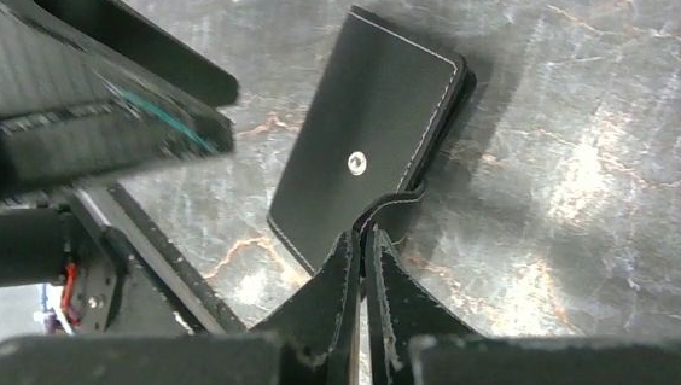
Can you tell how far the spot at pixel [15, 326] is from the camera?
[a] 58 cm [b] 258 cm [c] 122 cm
a
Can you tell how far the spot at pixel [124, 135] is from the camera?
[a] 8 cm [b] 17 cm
b
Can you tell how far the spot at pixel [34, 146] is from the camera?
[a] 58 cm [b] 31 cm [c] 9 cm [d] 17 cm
d
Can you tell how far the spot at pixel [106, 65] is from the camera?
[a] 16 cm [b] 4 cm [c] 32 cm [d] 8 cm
a
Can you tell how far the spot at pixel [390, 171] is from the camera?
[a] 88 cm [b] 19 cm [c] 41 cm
b
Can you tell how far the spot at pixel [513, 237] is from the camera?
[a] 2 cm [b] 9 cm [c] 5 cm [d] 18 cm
d
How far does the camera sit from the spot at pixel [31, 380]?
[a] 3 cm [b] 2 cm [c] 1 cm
a
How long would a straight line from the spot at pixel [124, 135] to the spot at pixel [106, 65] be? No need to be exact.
2 cm
